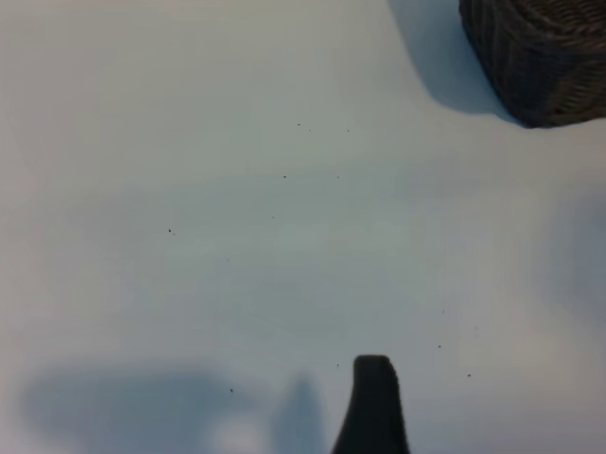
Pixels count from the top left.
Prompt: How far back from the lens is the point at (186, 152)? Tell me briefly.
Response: 24.6 centimetres from the camera.

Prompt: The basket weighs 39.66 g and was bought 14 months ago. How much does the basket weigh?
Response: 39.66 g

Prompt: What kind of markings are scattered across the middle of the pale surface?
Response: Small dark specks are scattered across it.

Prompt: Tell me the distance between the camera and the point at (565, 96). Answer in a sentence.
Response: The depth is 22.8 centimetres.

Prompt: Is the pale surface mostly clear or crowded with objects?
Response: The pale surface is mostly clear.

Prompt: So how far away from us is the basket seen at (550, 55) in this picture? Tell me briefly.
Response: About 20.9 centimetres from the camera.

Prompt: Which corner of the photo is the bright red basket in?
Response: The basket is dark brown, not red; it's in the top right.

